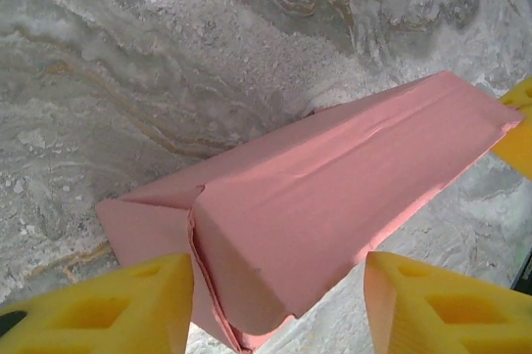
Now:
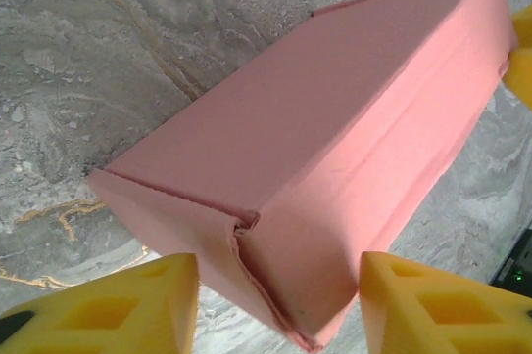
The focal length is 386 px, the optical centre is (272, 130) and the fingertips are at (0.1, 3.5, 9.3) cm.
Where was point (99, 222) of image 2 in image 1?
[98, 269]
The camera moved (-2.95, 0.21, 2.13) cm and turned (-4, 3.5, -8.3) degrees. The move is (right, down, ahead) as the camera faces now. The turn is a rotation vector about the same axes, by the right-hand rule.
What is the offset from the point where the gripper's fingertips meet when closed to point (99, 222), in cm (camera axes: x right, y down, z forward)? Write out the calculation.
Match in image 1: (98, 269)
Lens distortion: small
Without the rotation = (98, 269) rotated by (4, -3.5, 8.3) degrees = (56, 215)
Disparity in x = 56 - 99 = -43 px
Pixels from centre = 56 - 272 = -216 px
Depth = (focal length * move right - pixels from centre * move ahead) / disparity = (386 * (-2.95) - (-216) * 2.13) / (-43) = (-1138.7 - (-460.08)) / (-43) = -678.62 / (-43) = 15.8 cm
Right of the camera = (x - centre x) * depth / focal length = (99 - 272) * 15.8 / 386 = -7.1 cm
Down from the camera = (y - centre y) * depth / focal length = (222 - 130) * 15.8 / 386 = 3.8 cm
Offset = (right, down, depth) - fingertips = (-7.1, 3.8, 15.8) - (0.1, 3.5, 9.3) = (-7.2, 0.3, 6.5) cm
Would closing now pinch that exact spot? no
